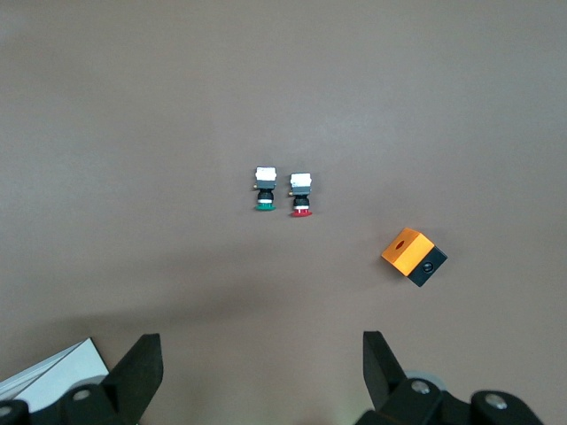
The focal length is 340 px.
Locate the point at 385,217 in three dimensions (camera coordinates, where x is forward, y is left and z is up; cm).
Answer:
(64.8, -19.0, -0.7)

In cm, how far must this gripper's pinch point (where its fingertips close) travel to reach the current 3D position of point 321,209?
49.4

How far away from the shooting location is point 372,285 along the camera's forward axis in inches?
26.05

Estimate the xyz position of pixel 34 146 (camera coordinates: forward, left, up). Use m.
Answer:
(0.631, 0.466, 0.125)

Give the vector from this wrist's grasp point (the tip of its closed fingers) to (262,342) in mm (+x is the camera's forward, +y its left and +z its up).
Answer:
(508, 34, -193)

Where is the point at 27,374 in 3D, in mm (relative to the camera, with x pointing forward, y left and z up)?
(596, 452, -283)

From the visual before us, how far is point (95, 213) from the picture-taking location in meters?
0.65

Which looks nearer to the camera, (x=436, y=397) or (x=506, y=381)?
(x=436, y=397)

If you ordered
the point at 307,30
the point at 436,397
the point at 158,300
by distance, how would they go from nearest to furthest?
1. the point at 436,397
2. the point at 307,30
3. the point at 158,300

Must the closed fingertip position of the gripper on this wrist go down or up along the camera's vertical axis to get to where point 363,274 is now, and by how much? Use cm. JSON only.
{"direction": "down", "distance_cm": 5.6}

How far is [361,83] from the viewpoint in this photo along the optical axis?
2.038 feet

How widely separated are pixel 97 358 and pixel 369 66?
2.469 ft

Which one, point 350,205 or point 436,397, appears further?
point 350,205

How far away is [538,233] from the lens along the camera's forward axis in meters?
0.65

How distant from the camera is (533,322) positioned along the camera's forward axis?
26.41 inches

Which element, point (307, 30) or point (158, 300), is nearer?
point (307, 30)

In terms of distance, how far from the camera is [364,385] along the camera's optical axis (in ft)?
2.24

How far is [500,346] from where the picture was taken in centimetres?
67.6

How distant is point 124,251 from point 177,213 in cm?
12.8

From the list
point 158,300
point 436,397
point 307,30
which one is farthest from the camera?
point 158,300

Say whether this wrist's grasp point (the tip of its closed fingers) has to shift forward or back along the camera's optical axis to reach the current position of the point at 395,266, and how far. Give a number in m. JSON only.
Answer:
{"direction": "forward", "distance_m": 0.418}

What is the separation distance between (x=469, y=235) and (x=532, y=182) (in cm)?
15.0

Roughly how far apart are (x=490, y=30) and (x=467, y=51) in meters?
0.05

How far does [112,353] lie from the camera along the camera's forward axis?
671 mm

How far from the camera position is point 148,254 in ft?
2.14

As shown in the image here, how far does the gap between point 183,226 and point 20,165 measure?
1.063 ft

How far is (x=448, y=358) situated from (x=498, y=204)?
0.32 meters
